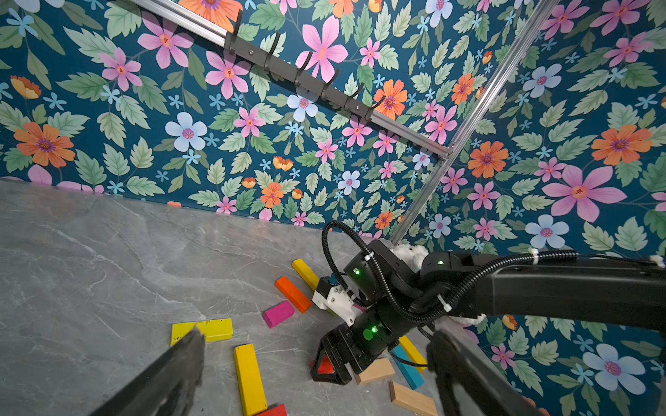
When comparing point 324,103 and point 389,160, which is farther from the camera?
point 389,160

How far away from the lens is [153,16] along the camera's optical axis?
17.35 inches

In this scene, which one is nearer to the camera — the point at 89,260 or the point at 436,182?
the point at 89,260

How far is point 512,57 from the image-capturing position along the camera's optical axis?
722 millimetres

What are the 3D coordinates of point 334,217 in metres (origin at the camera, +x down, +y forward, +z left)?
(0.028, 0.846, -0.044)

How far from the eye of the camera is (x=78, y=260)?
1.286 feet

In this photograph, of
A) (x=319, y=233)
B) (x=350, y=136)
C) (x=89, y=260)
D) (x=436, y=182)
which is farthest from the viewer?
(x=436, y=182)

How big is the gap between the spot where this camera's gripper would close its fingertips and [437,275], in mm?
230

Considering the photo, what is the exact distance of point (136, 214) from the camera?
528mm

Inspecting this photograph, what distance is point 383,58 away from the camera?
61.6 cm

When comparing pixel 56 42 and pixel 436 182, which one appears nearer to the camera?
pixel 56 42

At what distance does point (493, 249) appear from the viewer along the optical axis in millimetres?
712

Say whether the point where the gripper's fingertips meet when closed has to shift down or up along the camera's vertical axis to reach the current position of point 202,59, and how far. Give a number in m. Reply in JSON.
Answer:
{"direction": "up", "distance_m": 0.350}

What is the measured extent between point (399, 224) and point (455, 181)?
0.259 metres

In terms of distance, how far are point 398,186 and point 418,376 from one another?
57.0 centimetres

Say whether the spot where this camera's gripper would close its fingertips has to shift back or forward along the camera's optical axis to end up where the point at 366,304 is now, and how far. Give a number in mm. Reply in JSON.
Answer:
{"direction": "forward", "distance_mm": 260}

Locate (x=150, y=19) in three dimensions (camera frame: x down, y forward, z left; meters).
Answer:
(-0.337, 0.441, 0.326)

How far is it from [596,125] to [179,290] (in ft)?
3.265

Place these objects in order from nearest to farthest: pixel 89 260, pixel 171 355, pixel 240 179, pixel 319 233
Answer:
pixel 171 355, pixel 89 260, pixel 240 179, pixel 319 233

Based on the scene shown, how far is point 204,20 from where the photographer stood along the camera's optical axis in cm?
44.7

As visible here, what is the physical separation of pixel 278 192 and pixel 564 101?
82.2 cm

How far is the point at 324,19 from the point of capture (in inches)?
20.81

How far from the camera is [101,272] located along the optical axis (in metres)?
0.392

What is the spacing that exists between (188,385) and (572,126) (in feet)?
2.971

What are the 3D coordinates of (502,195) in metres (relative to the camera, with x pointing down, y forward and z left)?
(-0.039, 0.712, -0.552)

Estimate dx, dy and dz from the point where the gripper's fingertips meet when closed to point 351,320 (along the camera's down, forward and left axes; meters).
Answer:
(0.117, 0.280, -0.046)

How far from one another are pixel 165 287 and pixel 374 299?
0.364m
